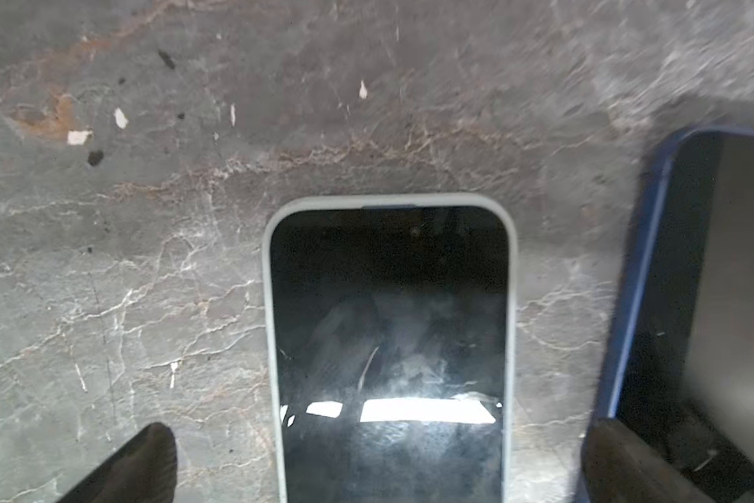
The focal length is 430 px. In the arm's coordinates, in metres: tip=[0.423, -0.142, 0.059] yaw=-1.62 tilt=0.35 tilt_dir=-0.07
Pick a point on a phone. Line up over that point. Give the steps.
Phone: pixel (389, 273)
Where the gripper would land: (376, 355)
Gap right in the image ~ 0.005 m
Gap up in the image ~ 0.026 m
Image right, in the arm's axes = (cos(yaw), sin(yaw)) = (cos(-1.62), sin(-1.62)) = (-0.049, -0.999)
Image up, in the arm's axes = (-sin(yaw), cos(yaw)) = (0.999, -0.049)
Move = gap right * image right + gap up * image up = 0.005 * (-0.049, -0.999) + 0.026 * (0.999, -0.049) = (0.026, -0.006) m
New position = tip + move = (0.423, -0.142) + (0.026, -0.006) = (0.449, -0.148) m
Length of the move = sqrt(0.026**2 + (-0.006)**2) = 0.027 m
Already lined up (within 0.02 m)? 0.027 >= 0.02, so no
